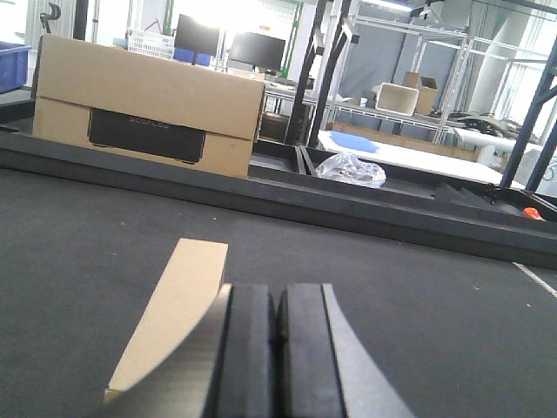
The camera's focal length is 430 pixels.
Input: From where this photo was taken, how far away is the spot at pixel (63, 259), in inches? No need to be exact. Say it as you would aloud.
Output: twenty-six inches
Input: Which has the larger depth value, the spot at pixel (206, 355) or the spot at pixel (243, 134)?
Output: the spot at pixel (243, 134)
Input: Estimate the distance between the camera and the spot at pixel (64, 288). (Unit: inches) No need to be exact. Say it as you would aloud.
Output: twenty-four inches
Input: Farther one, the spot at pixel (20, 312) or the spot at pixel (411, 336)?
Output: the spot at pixel (411, 336)
